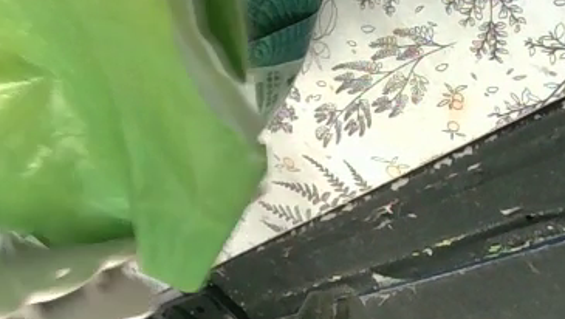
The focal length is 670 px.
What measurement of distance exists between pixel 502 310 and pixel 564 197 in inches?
3.82

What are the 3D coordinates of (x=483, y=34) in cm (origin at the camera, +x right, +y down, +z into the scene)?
(7.9, -4.9, 26.3)

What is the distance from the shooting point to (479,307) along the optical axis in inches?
14.45

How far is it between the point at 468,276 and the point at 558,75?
0.140 m

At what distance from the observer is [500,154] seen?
0.961 feet

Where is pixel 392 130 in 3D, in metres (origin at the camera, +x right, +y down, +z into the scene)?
(0.054, -0.013, 0.327)

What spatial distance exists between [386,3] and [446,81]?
0.041 m

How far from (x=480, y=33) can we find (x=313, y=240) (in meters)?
0.206

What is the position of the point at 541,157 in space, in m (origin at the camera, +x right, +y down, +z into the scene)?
(0.111, -0.001, 0.281)

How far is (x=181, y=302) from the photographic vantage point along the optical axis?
24.36 inches

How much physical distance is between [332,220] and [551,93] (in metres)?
0.175

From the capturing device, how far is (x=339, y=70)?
32.2 centimetres

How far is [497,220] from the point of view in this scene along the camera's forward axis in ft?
1.047

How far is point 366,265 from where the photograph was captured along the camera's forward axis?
413 millimetres

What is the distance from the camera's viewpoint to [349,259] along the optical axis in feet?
1.377

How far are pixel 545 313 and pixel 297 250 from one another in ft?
0.568

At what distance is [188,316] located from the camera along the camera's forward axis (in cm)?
62.0

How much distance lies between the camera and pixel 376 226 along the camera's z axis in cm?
38.2
